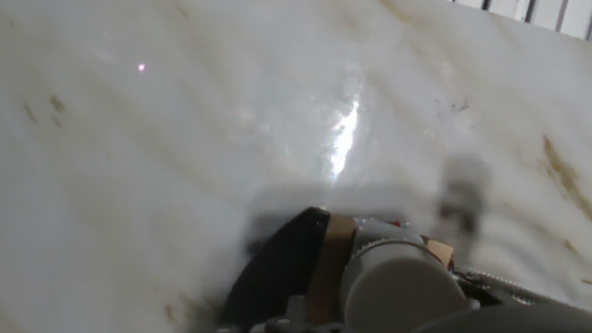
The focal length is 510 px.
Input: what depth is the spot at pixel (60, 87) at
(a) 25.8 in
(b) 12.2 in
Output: (b) 12.2 in
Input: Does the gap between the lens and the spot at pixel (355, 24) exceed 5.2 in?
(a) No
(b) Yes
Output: (b) Yes
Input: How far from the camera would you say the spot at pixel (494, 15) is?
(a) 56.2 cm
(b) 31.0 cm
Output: (b) 31.0 cm
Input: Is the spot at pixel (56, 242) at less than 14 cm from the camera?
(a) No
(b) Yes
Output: (a) No
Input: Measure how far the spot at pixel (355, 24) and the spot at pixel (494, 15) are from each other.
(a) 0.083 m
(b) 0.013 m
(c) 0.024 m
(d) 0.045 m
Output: (a) 0.083 m
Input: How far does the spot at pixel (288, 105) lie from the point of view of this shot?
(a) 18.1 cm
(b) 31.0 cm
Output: (b) 31.0 cm
